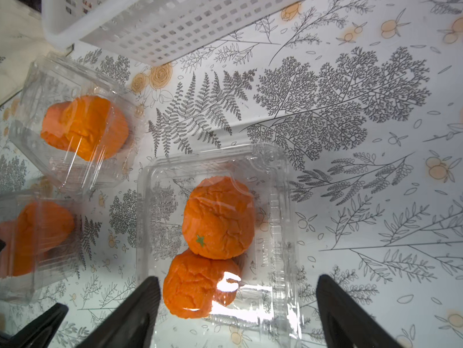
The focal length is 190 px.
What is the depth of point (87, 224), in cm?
30.1
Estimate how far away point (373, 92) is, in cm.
17.1
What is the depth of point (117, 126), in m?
0.253
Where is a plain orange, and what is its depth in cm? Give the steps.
Pixel: (195, 286)
Edges: (165, 278), (235, 295)
Apparent size = √((235 - 165)² + (295 - 278)²) = 72 px
True size ≈ 6.2 cm
Depth = focal length · true size / apparent size = 190 · 6.2 / 72 = 16.4 cm
